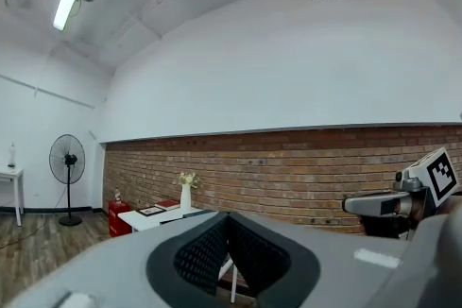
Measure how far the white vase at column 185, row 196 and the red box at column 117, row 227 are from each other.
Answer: ~1.293 metres.
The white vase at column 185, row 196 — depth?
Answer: ~1.183 metres.
